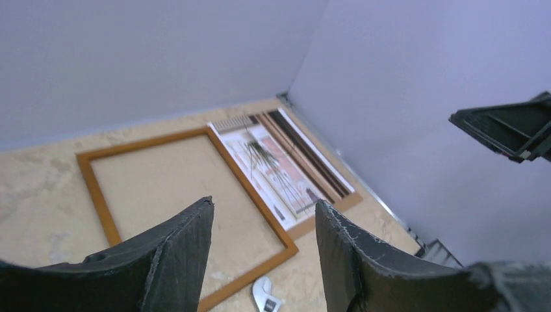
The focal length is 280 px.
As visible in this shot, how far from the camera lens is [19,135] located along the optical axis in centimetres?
59.9

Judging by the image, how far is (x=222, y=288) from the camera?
0.543m

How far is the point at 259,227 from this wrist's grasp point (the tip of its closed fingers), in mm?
541

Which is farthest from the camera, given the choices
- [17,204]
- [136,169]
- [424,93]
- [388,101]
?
[388,101]

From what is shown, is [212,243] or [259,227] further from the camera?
[259,227]

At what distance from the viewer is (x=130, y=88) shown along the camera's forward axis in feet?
2.233

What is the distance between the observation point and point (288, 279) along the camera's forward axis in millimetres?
607

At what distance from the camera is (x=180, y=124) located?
809 millimetres

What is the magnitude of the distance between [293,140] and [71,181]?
602 millimetres

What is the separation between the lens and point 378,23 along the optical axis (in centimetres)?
79.3

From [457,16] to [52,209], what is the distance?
977 mm

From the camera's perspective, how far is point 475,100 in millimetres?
673

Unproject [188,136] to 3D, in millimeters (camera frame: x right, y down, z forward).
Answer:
(-254, -62, 778)

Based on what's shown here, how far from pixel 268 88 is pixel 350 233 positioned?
0.972 m

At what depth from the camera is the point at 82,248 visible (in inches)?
19.98

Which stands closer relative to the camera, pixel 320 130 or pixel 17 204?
pixel 17 204

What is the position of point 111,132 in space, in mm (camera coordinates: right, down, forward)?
(-431, -65, 709)

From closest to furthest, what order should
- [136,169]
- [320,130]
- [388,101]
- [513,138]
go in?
[513,138] < [136,169] < [388,101] < [320,130]

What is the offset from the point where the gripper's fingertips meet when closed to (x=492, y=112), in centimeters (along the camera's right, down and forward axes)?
(26.6, -8.1, 18.7)

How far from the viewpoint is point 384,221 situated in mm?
822

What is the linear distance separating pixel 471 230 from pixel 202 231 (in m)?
0.863

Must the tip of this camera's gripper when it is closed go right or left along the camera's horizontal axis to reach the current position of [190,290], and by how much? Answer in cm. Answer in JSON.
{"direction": "left", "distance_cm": 2.6}

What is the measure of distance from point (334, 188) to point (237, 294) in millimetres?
421

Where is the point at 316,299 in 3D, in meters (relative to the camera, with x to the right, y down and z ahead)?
(0.078, 0.304, 0.596)

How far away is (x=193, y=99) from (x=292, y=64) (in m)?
0.383

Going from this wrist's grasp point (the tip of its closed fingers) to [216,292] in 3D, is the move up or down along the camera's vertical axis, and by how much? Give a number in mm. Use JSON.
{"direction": "down", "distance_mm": 233}

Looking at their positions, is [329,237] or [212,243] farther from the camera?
[212,243]
